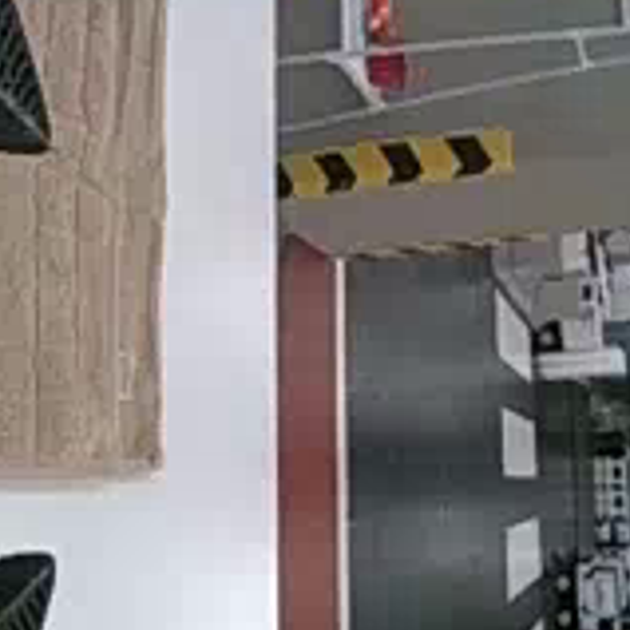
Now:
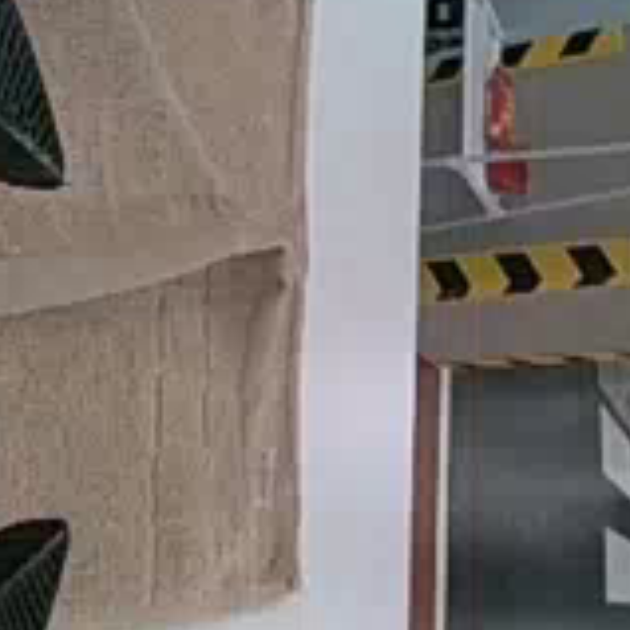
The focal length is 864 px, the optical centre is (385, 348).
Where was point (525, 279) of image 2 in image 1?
[407, 169]
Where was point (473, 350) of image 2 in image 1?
[361, 240]
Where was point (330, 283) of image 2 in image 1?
[195, 175]
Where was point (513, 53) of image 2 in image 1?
out of view
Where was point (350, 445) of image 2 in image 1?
[219, 308]
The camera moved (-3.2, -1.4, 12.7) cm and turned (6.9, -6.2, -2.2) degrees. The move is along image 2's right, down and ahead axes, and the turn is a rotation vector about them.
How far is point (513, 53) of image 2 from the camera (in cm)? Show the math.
In image 1: out of view, so can't triangulate
Depth by eye ~ 240.4 cm
